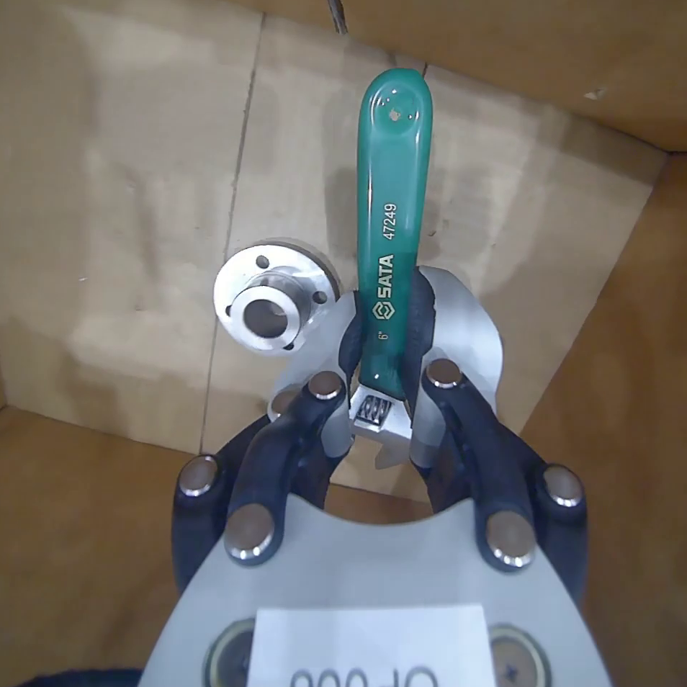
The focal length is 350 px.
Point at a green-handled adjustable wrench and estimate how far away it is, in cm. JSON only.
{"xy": [396, 113], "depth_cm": 9.8}
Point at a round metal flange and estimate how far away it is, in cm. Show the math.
Position in the image: (271, 293)
Opposite edges: (234, 339), (308, 248)
Apparent size = sqrt((308 - 234)^2 + (339 - 248)^2) = 117 px
Actual size: about 5.1 cm
Distance = focal length * actual size / apparent size = 350 * 5.1 / 117 = 15.3 cm
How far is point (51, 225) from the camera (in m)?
0.147
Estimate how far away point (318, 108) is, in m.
0.135
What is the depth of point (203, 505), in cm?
6.4
